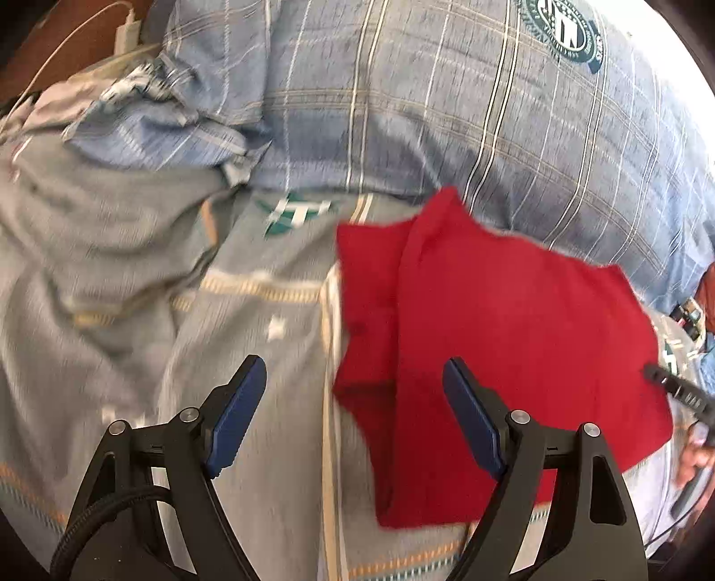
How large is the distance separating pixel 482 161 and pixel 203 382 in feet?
1.058

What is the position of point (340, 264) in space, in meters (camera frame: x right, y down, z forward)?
(-0.010, -0.021, 0.200)

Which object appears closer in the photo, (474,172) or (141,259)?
(141,259)

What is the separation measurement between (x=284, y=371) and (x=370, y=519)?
98 mm

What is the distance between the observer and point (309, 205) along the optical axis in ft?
0.920

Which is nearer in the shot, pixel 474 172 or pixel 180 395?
pixel 180 395

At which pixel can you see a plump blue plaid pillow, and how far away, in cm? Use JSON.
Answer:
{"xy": [447, 111], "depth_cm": 23.1}

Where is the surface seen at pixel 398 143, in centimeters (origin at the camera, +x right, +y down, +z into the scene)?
(4.7, -15.4, 25.4)

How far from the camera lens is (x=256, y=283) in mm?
172

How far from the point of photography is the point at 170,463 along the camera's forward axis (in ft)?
0.163

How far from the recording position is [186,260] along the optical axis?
0.619 ft

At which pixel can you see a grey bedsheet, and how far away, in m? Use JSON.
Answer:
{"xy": [250, 313], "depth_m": 0.169}

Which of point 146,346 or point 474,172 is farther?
point 474,172

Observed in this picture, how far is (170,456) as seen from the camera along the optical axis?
5.2cm

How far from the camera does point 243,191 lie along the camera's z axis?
0.915 ft

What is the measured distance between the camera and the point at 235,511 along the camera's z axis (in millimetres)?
99

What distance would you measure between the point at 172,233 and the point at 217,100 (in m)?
0.158

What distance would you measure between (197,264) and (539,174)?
1.206 feet

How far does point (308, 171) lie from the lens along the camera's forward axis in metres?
0.293
